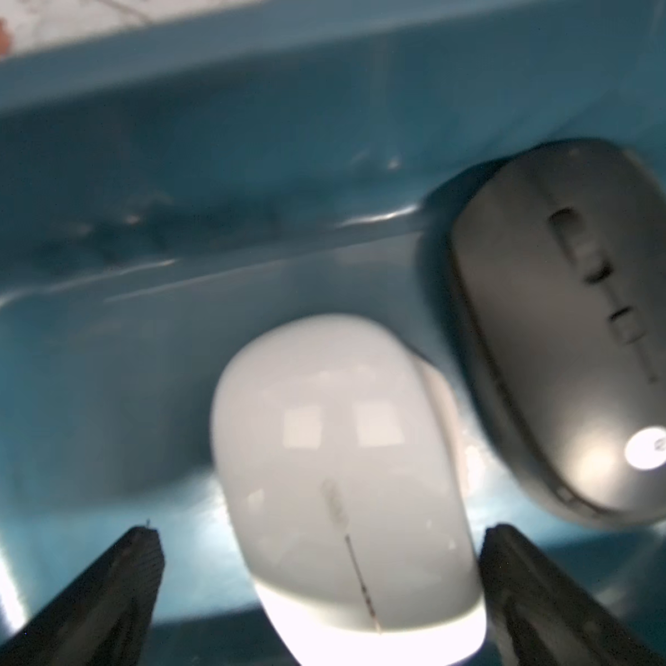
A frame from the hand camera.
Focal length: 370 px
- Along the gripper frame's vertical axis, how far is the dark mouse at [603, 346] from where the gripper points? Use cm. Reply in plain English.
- 4.7cm up in the tool frame.
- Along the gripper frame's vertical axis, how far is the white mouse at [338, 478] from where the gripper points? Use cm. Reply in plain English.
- 2.4cm up in the tool frame.
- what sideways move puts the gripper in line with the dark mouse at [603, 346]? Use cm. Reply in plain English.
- For the dark mouse at [603, 346]: 6.6cm to the right.
